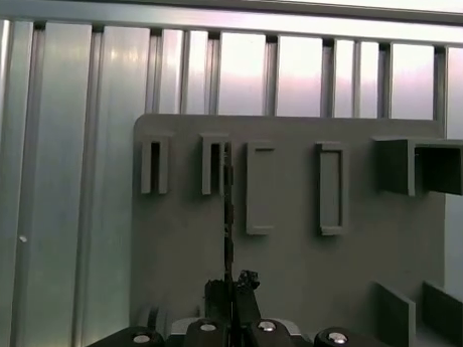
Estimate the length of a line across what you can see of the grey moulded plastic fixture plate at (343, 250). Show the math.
Physical size ≈ 20.7 cm
Opposite edges: (133, 234), (443, 241)
Size in the image = √((443 - 133)² + (241 - 234)²) = 310 px
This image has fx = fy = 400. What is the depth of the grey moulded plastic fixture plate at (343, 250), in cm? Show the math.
Depth = focal length × physical size / size in the image = 400 × 20.7 / 310 = 26.7 cm
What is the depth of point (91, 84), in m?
0.27
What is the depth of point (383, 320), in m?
0.25
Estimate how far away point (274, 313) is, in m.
0.26
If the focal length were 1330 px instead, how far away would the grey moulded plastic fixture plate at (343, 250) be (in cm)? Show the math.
Depth = focal length × physical size / size in the image = 1330 × 20.7 / 310 = 88.8 cm
